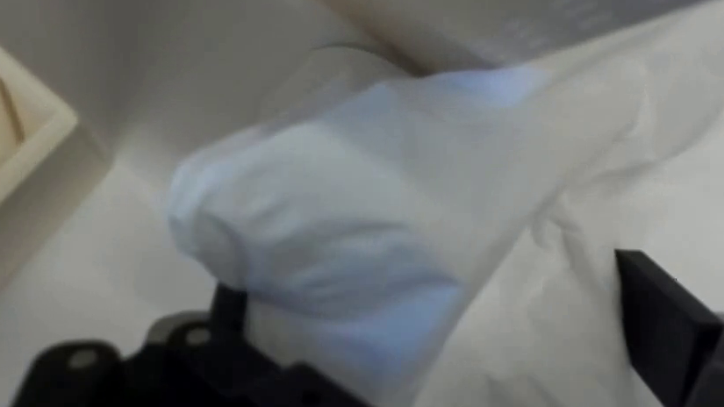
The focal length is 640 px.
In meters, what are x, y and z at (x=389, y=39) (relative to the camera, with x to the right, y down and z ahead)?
(0.007, -0.043, 0.170)

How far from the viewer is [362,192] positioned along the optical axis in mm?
155

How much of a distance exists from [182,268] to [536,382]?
104 millimetres

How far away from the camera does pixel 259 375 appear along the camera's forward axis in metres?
0.097

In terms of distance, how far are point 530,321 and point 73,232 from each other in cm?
13.0

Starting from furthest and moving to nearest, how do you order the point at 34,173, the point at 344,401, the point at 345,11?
1. the point at 345,11
2. the point at 34,173
3. the point at 344,401

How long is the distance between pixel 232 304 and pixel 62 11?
0.098 m

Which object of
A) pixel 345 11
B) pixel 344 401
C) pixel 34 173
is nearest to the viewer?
pixel 344 401

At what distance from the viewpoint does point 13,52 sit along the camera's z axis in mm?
165

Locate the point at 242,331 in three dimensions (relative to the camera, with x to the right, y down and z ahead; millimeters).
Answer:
(-24, 25, 125)

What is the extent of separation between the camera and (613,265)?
0.160 metres

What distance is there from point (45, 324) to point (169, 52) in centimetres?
8.3

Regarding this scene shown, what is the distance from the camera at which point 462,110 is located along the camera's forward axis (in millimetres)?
170

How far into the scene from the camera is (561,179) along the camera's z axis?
17.6cm

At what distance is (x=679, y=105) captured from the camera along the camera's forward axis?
0.618ft

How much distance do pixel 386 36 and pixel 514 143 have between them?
43 millimetres

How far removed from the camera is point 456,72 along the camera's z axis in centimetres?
16.1

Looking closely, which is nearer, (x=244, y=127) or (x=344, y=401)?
(x=344, y=401)

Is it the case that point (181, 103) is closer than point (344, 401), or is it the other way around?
point (344, 401)

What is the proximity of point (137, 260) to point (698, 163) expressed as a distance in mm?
161

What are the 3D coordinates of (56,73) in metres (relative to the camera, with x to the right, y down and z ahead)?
(-0.082, -0.035, 0.167)

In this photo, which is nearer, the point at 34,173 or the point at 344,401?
the point at 344,401

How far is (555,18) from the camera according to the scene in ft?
0.329
